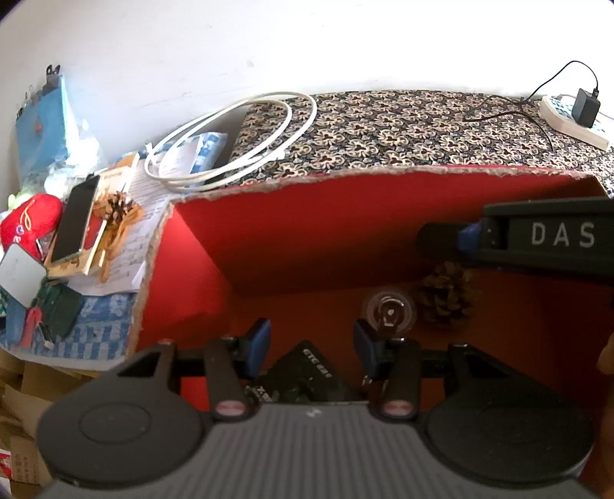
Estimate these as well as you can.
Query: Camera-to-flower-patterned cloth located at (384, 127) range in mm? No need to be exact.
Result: 375 mm
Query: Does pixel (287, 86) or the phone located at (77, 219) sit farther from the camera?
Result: pixel (287, 86)
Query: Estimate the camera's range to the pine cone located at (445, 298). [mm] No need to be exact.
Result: 195 mm
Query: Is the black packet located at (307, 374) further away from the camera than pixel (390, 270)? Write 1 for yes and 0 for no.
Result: 0
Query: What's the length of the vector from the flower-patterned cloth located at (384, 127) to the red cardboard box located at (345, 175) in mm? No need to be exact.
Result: 288 mm
